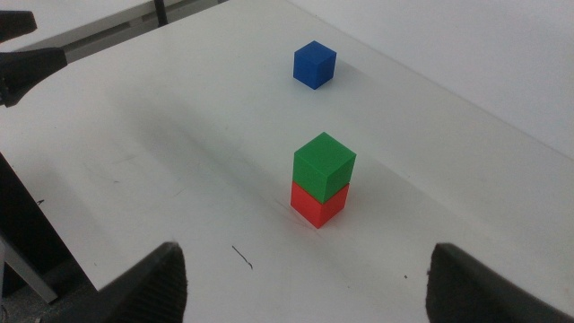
the green cube at (324, 162)_width: 2.7 inches
the blue cube at (314, 70)_width: 3.1 inches
d(the green cube at (324, 162), the blue cube at (314, 70)): 10.4 inches
the blue cube at (314, 70) range from camera: 26.0 inches
